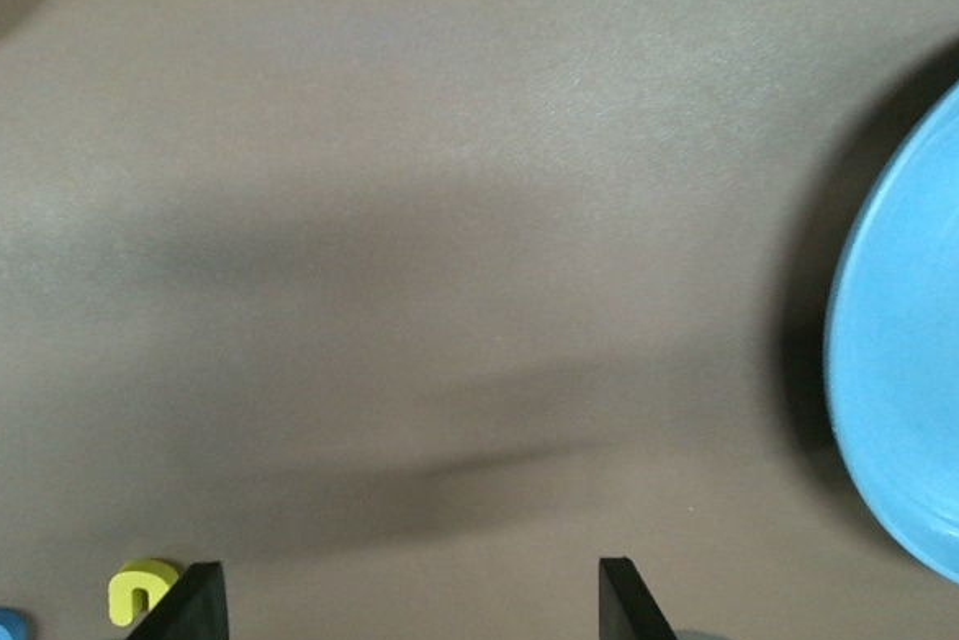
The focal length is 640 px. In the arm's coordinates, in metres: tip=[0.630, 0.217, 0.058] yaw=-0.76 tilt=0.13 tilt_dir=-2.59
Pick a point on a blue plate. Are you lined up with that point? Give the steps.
Blue plate: at (900, 328)
Where the gripper would land: (428, 467)
Offset right in the image ≈ 0.155 m
Offset up in the image ≈ 0.049 m
Image right, in the arm's axes = (cos(yaw), sin(yaw)) = (cos(-0.76), sin(-0.76)) = (0.725, -0.689)
Image up, in the arm's axes = (-sin(yaw), cos(yaw)) = (0.689, 0.725)
Move = offset right × image right + offset up × image up = 0.155 × (0.725, -0.689) + 0.049 × (0.689, 0.725) = (0.146, -0.071) m
Goal = tip + move = (0.630, 0.217) + (0.146, -0.071) = (0.776, 0.146) m
Length of the move = √(0.146² + (-0.071)²) = 0.162 m
Lined up (within 0.02 m)? 0.162 ≥ 0.02, so no
